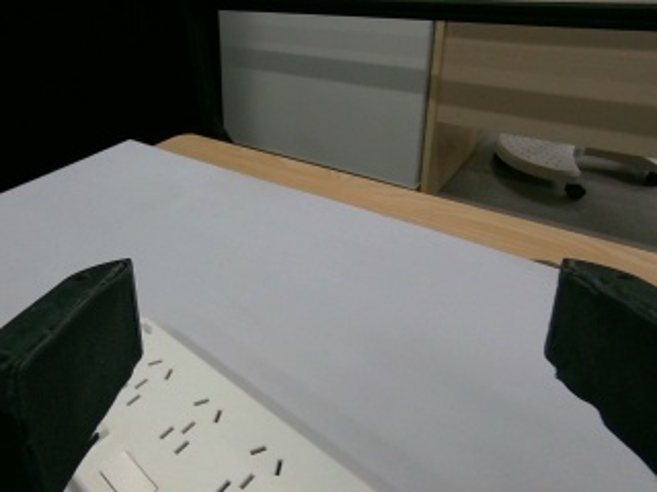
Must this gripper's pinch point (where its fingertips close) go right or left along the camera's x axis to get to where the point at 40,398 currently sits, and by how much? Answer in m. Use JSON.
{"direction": "left", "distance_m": 0.043}

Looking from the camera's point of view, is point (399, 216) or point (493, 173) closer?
point (399, 216)

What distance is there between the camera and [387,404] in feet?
0.863

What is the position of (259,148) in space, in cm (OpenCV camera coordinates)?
(-28.3, -39.9, 181.1)

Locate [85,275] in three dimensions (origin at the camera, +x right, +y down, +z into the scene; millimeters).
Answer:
(-46, 6, 82)

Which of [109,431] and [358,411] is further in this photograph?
[358,411]

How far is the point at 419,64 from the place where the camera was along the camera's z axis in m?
1.397

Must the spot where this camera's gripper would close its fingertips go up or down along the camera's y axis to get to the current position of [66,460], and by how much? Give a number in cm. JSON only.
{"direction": "down", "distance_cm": 2.4}

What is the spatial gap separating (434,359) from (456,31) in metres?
1.290

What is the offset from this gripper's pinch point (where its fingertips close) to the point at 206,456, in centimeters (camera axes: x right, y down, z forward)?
(-6.1, 9.2, 9.7)

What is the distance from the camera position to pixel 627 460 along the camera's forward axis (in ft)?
0.776

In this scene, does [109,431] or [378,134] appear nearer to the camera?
[109,431]

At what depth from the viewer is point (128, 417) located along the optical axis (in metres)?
0.226

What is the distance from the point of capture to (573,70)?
48.99 inches

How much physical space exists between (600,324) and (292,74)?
1650 millimetres

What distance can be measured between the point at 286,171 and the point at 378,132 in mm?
1071

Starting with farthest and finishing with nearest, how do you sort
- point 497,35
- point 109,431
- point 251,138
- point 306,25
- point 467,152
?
1. point 467,152
2. point 251,138
3. point 306,25
4. point 497,35
5. point 109,431

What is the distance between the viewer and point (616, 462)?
23.6cm

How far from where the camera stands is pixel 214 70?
152.4 centimetres

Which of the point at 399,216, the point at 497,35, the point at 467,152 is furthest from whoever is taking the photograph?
the point at 467,152

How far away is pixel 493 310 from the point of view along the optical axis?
0.328 m

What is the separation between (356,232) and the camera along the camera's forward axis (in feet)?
1.353

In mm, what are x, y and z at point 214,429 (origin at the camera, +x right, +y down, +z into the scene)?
(-58, 93, 222)

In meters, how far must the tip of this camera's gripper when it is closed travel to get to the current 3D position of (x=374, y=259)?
0.269

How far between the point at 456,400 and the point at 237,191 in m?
0.316

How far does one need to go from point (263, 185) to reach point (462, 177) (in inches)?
60.23

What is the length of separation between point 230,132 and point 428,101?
2.702 feet
